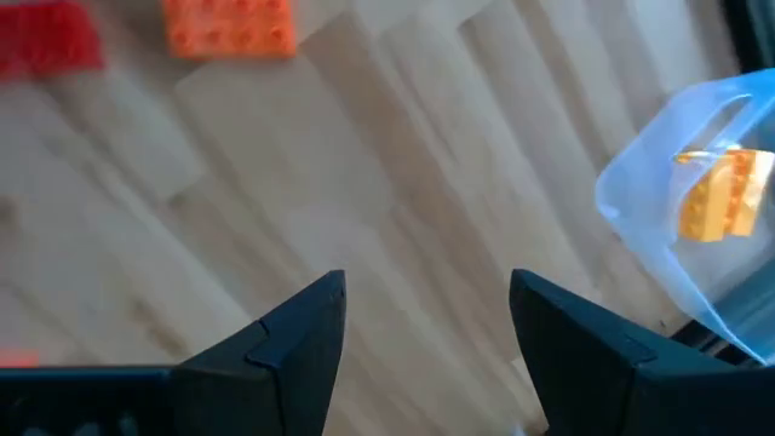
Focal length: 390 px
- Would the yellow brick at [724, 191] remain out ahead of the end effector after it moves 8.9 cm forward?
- yep
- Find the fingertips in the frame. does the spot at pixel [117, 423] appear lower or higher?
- In the frame, the spot at pixel [117, 423] appears lower than the fingertips.
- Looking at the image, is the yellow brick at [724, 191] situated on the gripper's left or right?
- It's right for the yellow brick at [724, 191].
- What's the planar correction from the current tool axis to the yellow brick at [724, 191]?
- It's 23.3 cm right and 2.6 cm down.
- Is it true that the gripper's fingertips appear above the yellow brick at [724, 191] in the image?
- Nope.
